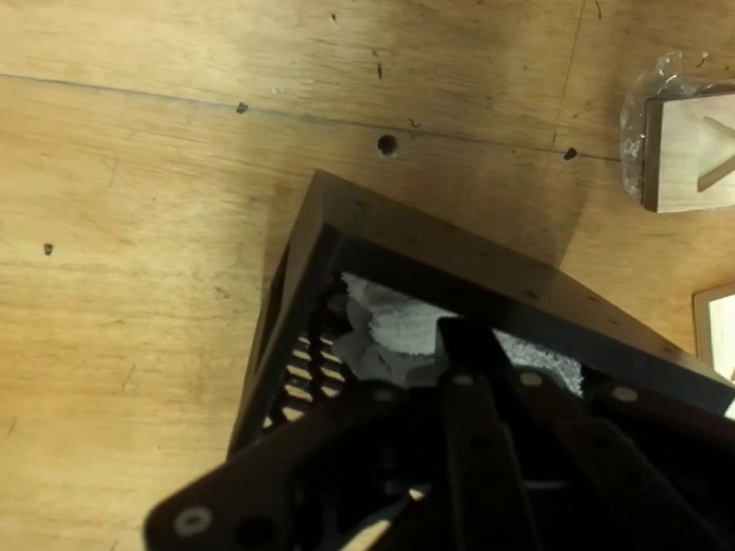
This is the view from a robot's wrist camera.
the spot at pixel (x=532, y=148) distance from lens ... 0.28 m.
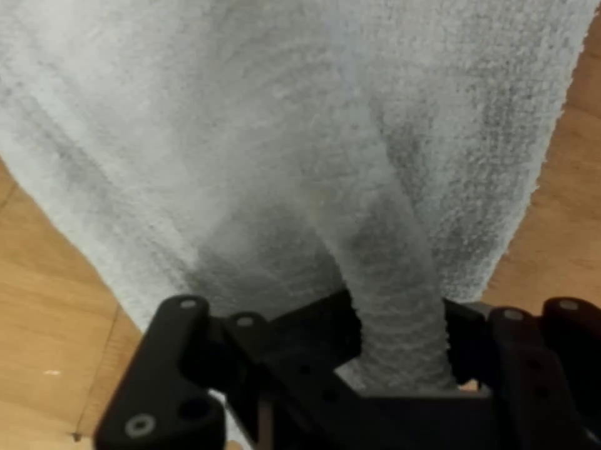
the towel at (x=267, y=137) distance from lens ... 0.14 m.
